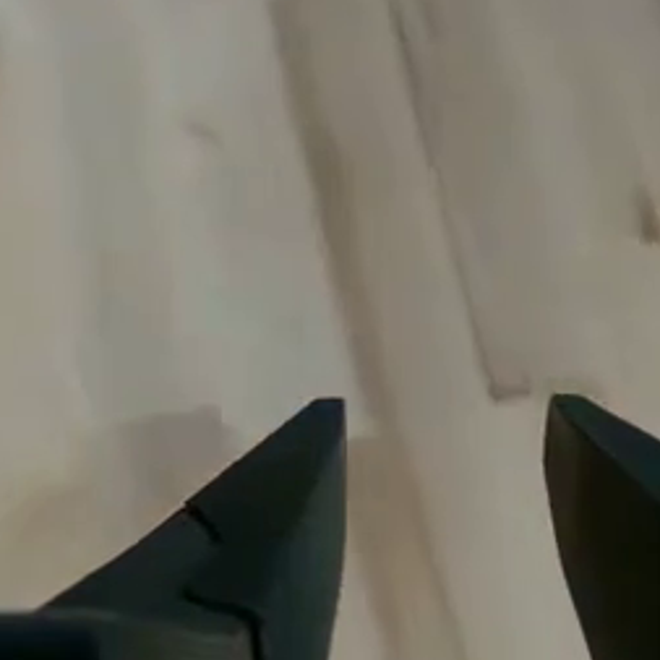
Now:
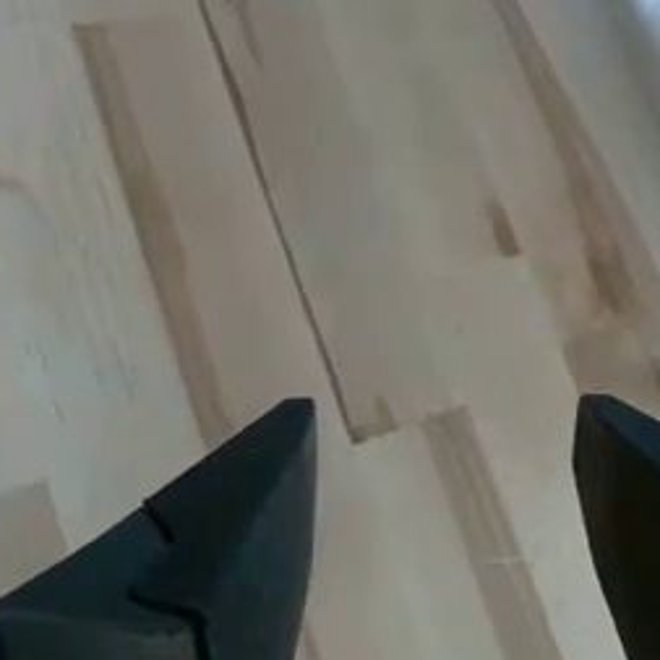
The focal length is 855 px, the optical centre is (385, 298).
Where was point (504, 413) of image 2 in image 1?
[634, 391]
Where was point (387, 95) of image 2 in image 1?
[548, 78]
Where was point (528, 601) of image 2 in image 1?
hidden
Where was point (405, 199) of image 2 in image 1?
[558, 179]
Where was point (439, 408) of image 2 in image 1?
[575, 377]
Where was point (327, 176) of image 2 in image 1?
[487, 151]
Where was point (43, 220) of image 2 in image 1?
[232, 170]
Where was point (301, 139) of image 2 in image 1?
[466, 114]
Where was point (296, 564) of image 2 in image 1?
on the gripper
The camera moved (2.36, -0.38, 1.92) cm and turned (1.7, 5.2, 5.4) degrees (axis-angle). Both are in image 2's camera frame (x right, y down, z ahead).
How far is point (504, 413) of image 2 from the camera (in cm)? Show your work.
Same point in image 1: (634, 391)
Lens distortion: small
Corrected for the turn = (634, 391) rotated by (-1.7, -5.2, -5.4) degrees = (561, 395)
Shift in x = 561 − 504 = 57 px
Pixels from centre = 561 − 385 = 176 px
Depth = (focal length × move right − pixels from centre × move ahead) ÷ shift = (855 × 2.36 − 176 × 1.92) ÷ 57 = (2017.8 − 337.92) ÷ 57 = 1679.88 ÷ 57 = 29.5 cm
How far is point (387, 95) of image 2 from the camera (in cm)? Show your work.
Same point in image 1: (548, 78)
Lens distortion: small
Corrected for the turn = (548, 78) rotated by (-1.7, -5.2, -5.4) degrees = (448, 97)
Shift in x = 448 − 387 = 61 px
Pixels from centre = 448 − 385 = 63 px
Depth = (focal length × move right − pixels from centre × move ahead) ÷ shift = (855 × 2.36 − 63 × 1.92) ÷ 61 = (2017.8 − 120.96) ÷ 61 = 1896.84 ÷ 61 = 31.1 cm
